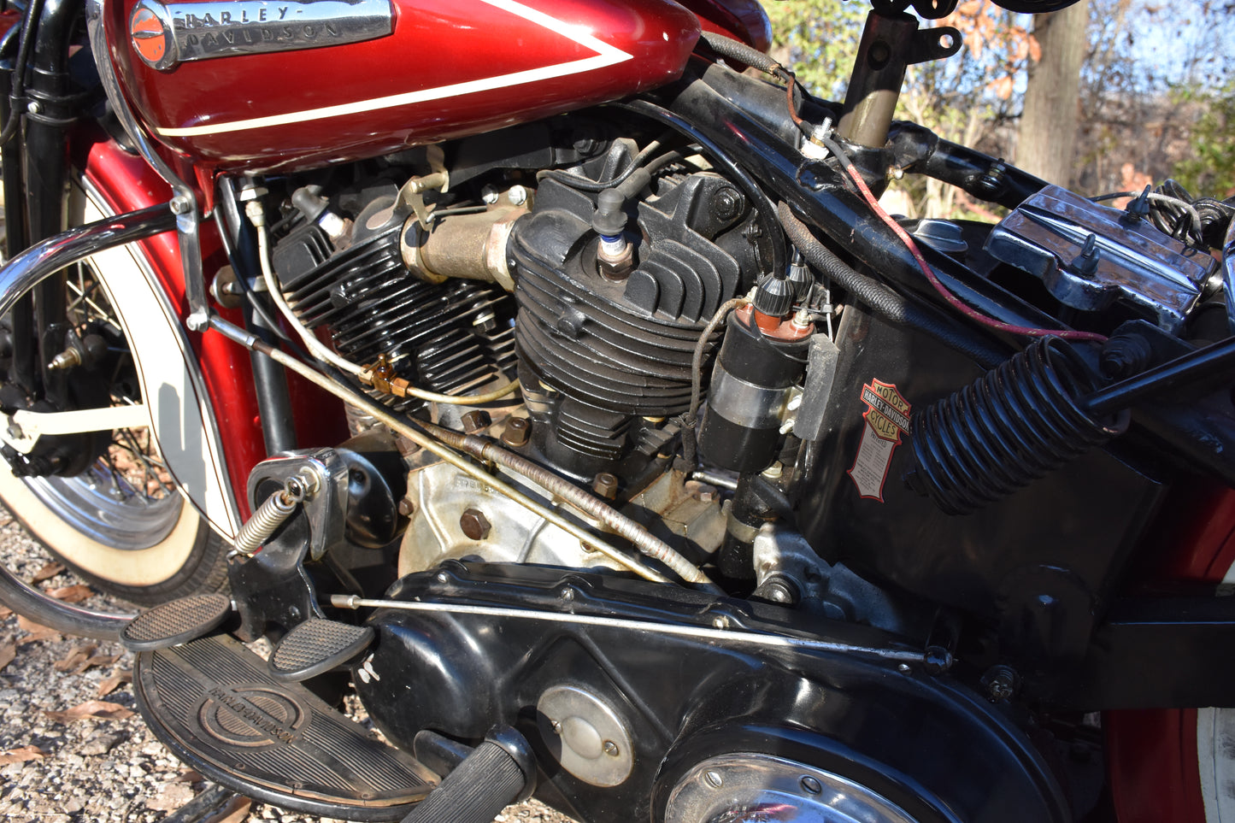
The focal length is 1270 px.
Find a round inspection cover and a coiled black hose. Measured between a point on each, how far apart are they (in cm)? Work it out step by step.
Round inspection cover: pixel (585, 736), depth: about 91.7 cm
Coiled black hose: pixel (883, 294), depth: about 78.9 cm
Offset in the image plane: about 35.9 cm
Depth offset = 91.7 - 78.9 = 12.8 cm
Total distance = sqrt(offset in the image plane^2 + depth offset^2) = sqrt(35.9^2 + 12.8^2) = 38.1 cm
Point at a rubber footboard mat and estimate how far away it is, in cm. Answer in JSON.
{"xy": [272, 734], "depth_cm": 102.4}
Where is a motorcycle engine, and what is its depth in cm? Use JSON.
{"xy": [532, 327], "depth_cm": 94.4}
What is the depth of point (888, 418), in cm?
82.5
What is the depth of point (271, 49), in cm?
87.3
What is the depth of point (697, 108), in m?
0.879
